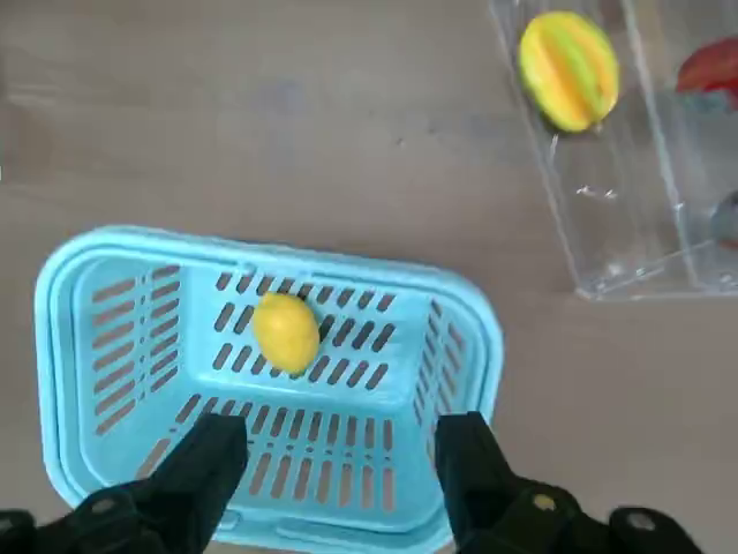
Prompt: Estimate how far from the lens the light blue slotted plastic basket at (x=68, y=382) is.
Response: 34.3 cm

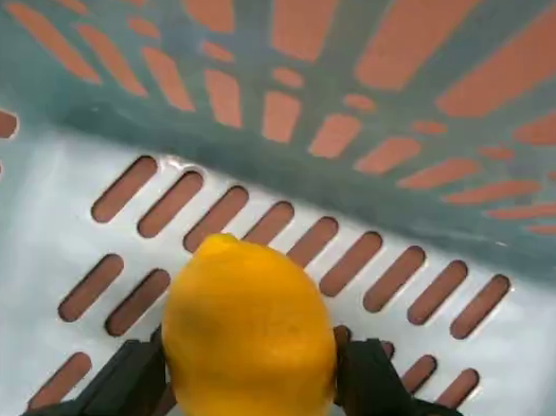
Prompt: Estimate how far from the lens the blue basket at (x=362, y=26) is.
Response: 7.6 cm

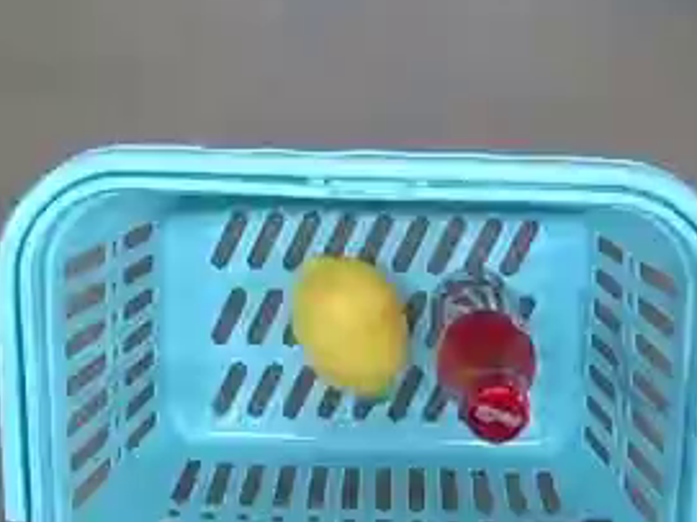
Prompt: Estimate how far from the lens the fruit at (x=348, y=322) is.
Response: 55.5 cm

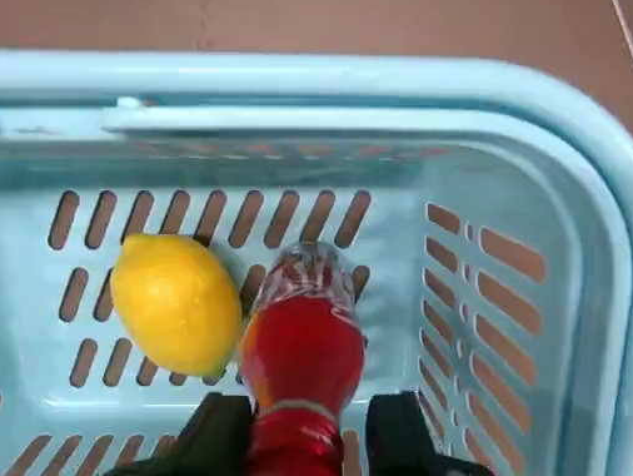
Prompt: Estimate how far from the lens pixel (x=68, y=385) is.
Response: 32.3 cm

